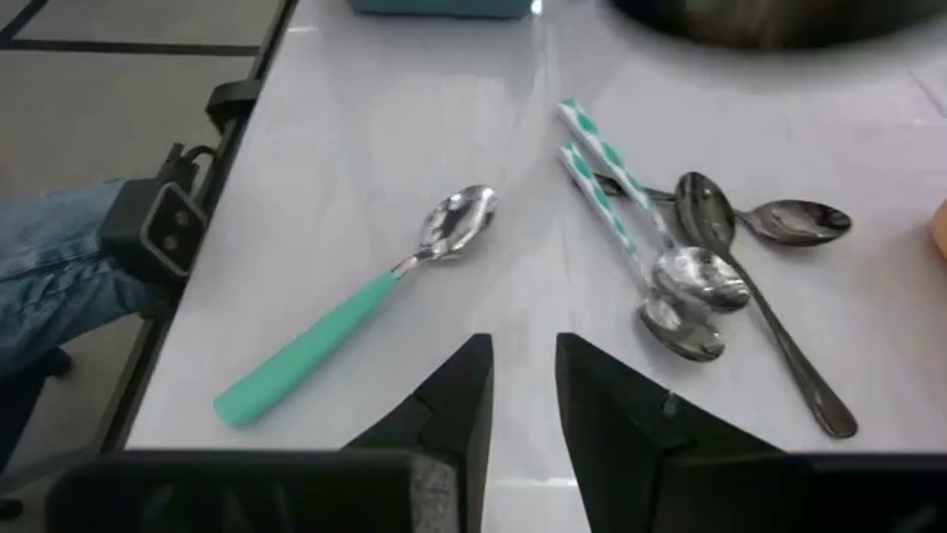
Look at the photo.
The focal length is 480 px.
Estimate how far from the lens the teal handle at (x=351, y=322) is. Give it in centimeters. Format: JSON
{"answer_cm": 25.6}

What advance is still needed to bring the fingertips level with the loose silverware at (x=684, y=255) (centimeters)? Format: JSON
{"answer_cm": 16.9}

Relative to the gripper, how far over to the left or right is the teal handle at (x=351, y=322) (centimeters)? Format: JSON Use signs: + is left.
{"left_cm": 7.8}

